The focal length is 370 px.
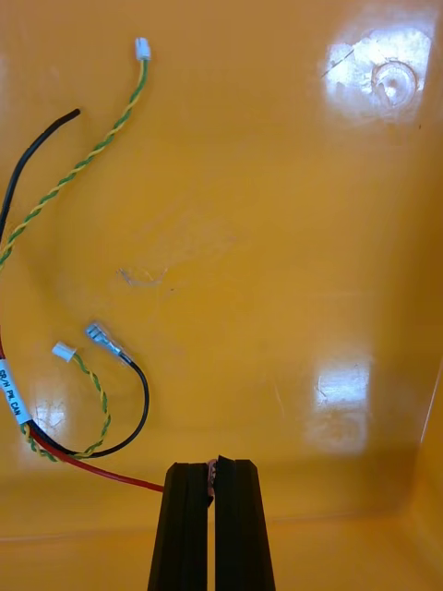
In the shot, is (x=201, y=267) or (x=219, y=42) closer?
(x=219, y=42)

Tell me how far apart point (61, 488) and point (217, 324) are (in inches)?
4.50

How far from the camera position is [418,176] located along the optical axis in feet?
0.465

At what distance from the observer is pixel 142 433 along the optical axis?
0.558 feet

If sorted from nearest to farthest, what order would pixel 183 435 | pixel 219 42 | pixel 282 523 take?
pixel 219 42 → pixel 183 435 → pixel 282 523

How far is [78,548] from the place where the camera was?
185mm

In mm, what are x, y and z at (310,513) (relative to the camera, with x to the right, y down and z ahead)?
(54, 121, 200)

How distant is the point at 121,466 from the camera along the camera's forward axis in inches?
6.90

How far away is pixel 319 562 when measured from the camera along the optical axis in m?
0.183

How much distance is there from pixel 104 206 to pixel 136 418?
9.5cm

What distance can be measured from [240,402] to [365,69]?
0.142m

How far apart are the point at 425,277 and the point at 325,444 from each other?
0.310 feet

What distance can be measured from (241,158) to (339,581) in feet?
0.657

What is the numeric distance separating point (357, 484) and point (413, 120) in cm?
17.9

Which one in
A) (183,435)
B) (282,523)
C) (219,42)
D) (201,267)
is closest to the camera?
(219,42)

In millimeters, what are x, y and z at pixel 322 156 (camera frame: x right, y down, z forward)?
(41, -52, 135)

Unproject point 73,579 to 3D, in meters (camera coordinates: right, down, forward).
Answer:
(-0.068, 0.137, 0.174)

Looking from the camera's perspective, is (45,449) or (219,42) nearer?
(219,42)

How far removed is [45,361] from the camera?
0.500ft

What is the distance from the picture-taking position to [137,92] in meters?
0.121

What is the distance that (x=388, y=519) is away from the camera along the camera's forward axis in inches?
8.00

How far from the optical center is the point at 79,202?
132mm

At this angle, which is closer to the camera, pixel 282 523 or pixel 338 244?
pixel 338 244
